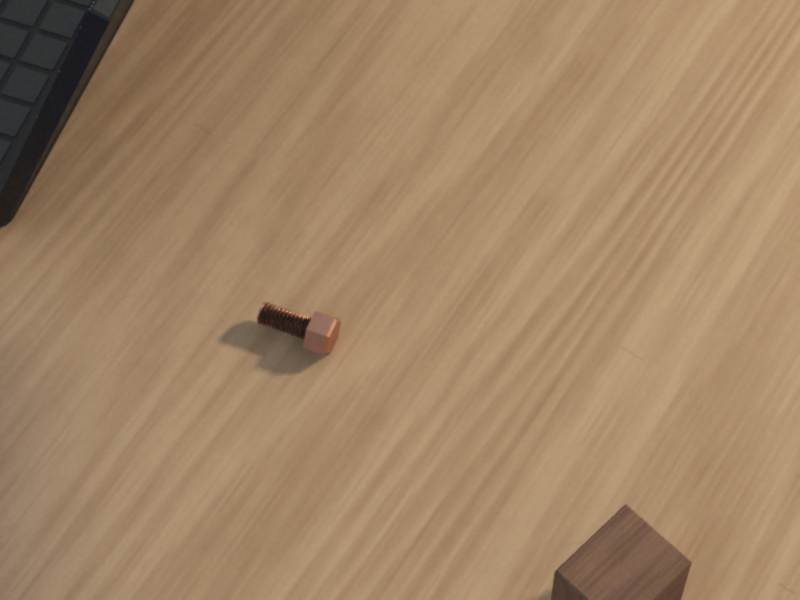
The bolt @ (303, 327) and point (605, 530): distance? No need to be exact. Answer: 162 millimetres
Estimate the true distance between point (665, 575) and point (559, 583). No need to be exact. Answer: 38 millimetres
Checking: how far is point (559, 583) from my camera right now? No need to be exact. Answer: 722 millimetres
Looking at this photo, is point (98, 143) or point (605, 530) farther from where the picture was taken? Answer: point (98, 143)
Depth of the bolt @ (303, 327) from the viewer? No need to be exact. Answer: 815 millimetres
